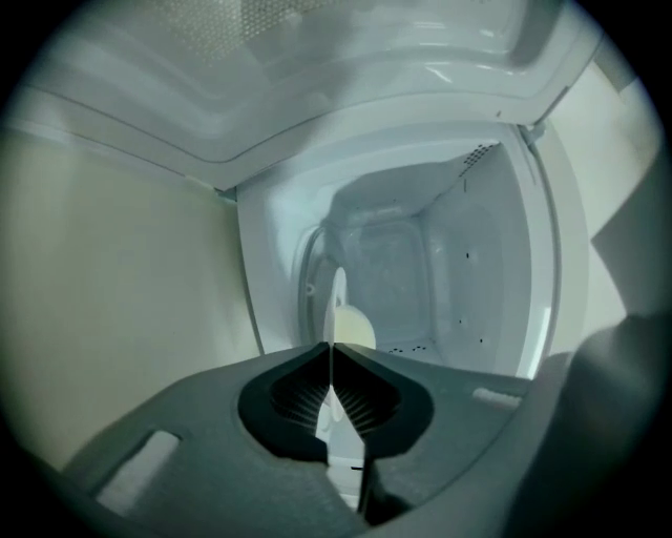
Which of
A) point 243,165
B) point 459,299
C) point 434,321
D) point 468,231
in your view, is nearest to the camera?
point 243,165

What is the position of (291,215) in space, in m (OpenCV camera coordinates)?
(-0.038, -0.046, 0.136)

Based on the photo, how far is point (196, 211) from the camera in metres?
0.10

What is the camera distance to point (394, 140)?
0.08m

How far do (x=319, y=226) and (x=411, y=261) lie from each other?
23.2 cm

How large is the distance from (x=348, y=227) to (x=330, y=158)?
24.8 centimetres

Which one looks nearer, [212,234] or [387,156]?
[387,156]

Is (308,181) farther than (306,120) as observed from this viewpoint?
Yes

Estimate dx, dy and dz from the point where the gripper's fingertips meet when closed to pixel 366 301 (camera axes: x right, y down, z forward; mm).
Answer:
(70, 26, 244)

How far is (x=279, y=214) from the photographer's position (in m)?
0.12

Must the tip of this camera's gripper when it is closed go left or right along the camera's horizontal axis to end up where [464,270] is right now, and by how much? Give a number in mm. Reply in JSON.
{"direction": "right", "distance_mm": 184}

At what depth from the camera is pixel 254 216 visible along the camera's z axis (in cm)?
11.1

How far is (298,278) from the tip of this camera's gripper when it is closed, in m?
0.06

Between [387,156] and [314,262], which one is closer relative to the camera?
[387,156]

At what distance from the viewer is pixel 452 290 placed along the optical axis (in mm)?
239

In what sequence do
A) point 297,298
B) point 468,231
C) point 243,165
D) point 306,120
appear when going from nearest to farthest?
point 306,120 → point 243,165 → point 297,298 → point 468,231

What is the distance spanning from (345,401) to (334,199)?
0.21 meters

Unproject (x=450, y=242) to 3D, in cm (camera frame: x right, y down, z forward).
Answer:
(18.9, -3.9, 21.9)

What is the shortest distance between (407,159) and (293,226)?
10.8cm

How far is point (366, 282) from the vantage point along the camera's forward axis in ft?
1.16

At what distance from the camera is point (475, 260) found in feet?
0.53

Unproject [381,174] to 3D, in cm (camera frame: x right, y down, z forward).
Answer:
(5.3, -10.0, 15.5)

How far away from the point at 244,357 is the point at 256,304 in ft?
0.19

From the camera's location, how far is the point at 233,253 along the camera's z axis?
129mm

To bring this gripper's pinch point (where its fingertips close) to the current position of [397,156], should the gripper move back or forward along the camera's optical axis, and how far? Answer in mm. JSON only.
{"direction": "back", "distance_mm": 20}

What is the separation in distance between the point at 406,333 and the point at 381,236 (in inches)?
9.05

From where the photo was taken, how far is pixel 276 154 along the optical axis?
0.08 metres
